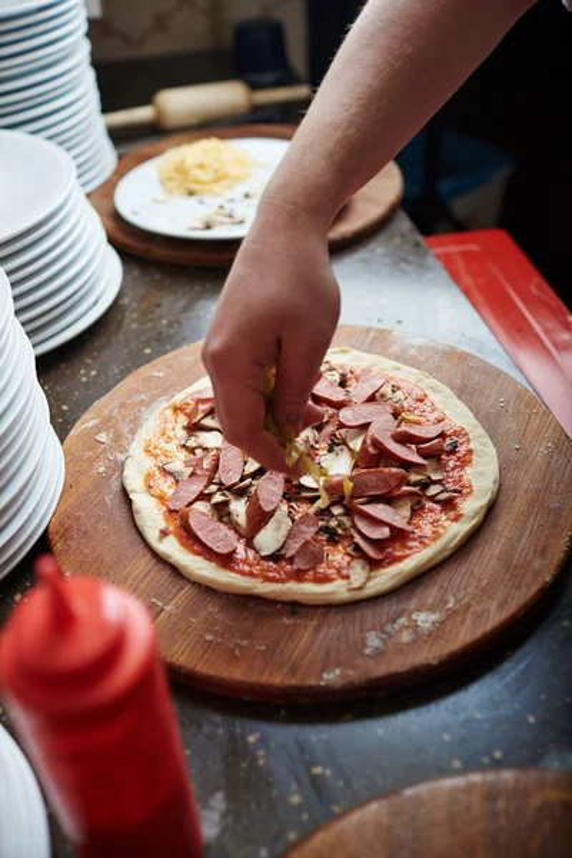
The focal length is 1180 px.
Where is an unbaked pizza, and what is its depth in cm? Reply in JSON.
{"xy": [338, 496], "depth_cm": 106.0}
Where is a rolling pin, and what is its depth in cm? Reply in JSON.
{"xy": [203, 105], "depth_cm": 161.9}
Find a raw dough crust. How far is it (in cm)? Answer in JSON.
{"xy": [335, 588], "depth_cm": 99.0}
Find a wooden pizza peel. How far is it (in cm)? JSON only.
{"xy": [218, 250], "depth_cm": 134.2}
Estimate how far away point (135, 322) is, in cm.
127.6
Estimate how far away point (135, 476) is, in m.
1.079
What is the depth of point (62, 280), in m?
1.200
